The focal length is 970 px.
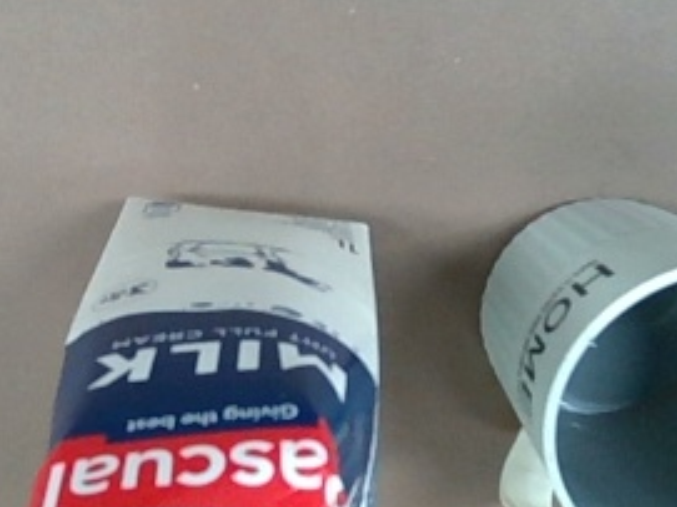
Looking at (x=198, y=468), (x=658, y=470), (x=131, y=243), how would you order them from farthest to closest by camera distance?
(x=658, y=470)
(x=131, y=243)
(x=198, y=468)

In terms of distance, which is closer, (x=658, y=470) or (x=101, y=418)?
(x=101, y=418)

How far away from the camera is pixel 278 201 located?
0.312 meters

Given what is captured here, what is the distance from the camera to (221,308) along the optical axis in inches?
7.74

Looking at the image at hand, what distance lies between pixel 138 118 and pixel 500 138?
0.114 m

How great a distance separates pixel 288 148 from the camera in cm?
30.9

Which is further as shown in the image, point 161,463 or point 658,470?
point 658,470

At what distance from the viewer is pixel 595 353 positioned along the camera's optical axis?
0.324 m

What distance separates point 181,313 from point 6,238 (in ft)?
0.465

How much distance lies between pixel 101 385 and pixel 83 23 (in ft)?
0.539

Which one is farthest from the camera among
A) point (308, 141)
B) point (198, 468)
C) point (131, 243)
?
point (308, 141)

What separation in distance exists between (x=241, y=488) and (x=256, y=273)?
8.4cm

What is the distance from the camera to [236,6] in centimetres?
29.8

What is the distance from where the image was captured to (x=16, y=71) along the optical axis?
11.78 inches

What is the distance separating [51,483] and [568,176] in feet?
0.708

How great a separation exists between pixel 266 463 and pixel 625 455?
185 millimetres

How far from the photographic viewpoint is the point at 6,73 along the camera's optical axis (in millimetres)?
299

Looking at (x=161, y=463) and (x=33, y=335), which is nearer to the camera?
(x=161, y=463)

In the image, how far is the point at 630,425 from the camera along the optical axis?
1.040 feet

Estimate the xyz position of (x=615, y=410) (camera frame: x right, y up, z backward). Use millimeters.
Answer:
(91, -52, -328)

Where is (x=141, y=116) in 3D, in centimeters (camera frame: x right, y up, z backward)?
(-6.3, 4.4, -30.4)

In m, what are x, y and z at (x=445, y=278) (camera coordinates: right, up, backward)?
(0.034, -0.008, -0.321)

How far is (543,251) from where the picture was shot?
0.951 feet
